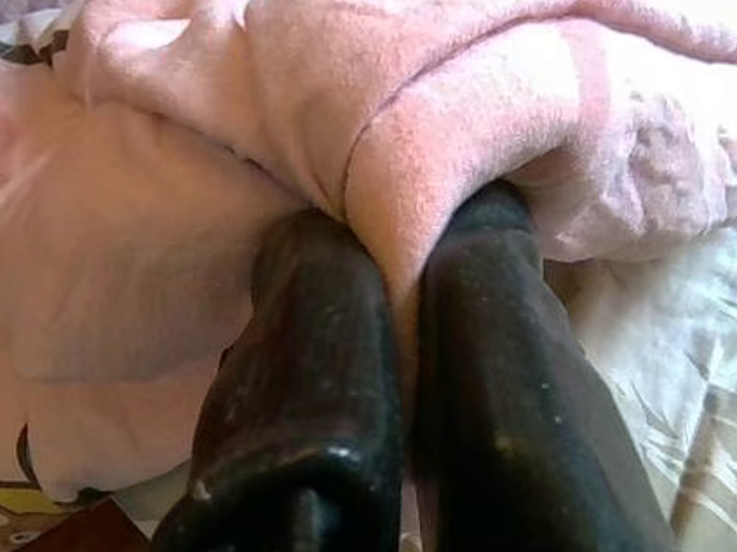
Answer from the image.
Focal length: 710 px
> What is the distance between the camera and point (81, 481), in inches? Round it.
Approximately 12 inches.
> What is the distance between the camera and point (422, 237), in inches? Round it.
Approximately 3 inches.
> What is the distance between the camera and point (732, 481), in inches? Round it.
Approximately 11 inches.
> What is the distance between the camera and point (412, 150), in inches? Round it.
Approximately 3 inches.
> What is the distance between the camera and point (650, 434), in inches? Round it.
Approximately 12 inches.
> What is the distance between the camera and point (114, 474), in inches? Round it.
Approximately 12 inches.
